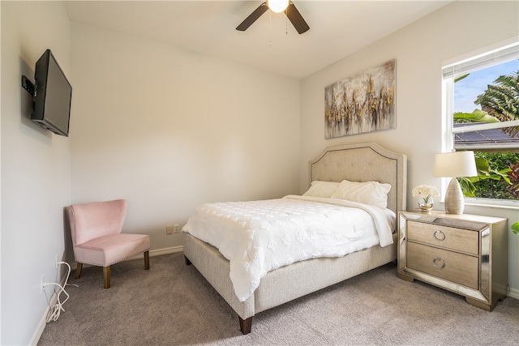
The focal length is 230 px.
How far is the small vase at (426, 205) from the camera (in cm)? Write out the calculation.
Edges: (427, 196), (427, 213)
Physical size ≈ 16.9 cm
Size in pixels = 213 − 196 = 17 px
Distance from the camera = focal length × physical size ÷ size in pixels = 230 × 16.9 ÷ 17 = 228.6 cm
